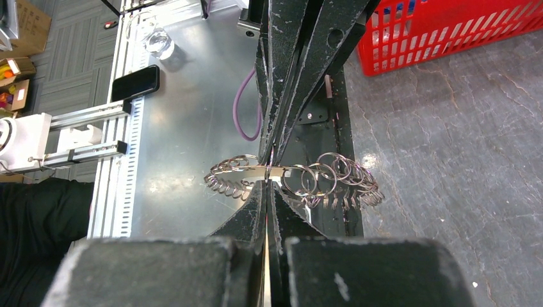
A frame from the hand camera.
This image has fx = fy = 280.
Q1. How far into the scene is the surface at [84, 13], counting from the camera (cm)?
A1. 229.0 centimetres

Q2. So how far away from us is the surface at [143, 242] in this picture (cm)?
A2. 3.4 centimetres

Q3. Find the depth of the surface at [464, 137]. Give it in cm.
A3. 46.5 centimetres

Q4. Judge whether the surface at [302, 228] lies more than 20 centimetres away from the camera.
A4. No

